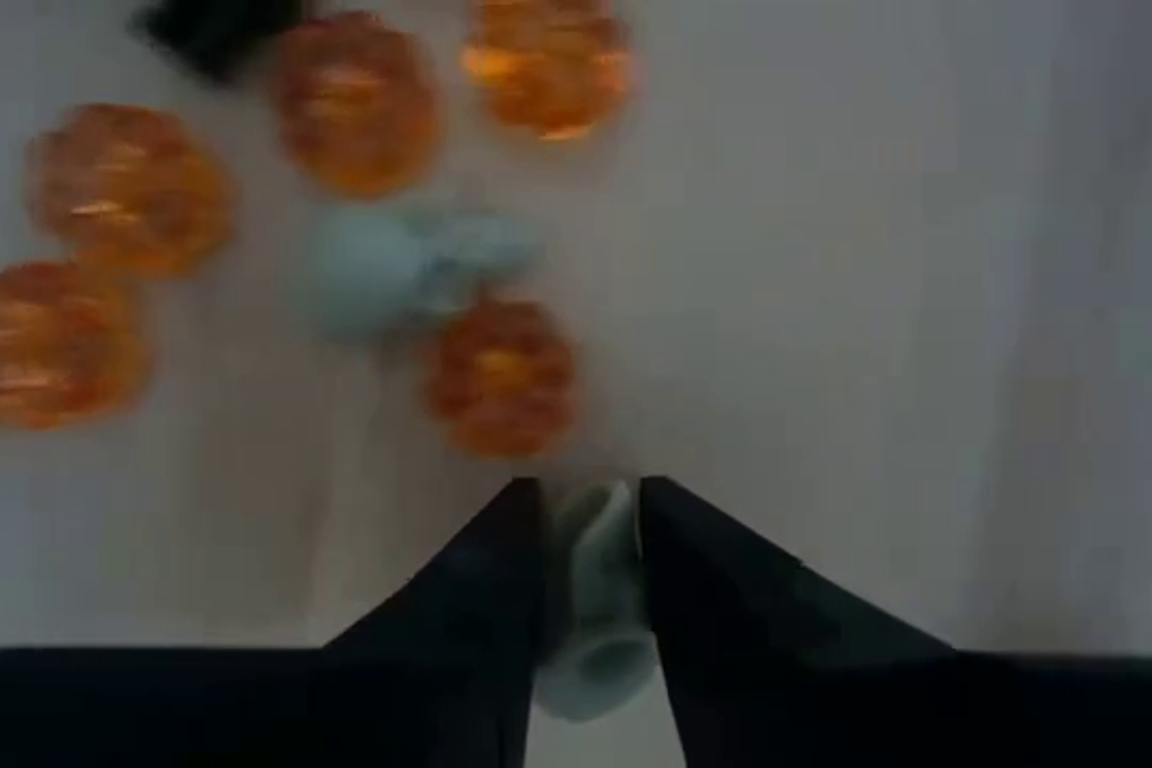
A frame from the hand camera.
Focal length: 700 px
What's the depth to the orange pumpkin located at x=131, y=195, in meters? 0.098 meters.
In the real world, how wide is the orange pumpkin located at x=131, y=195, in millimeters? 28 millimeters.
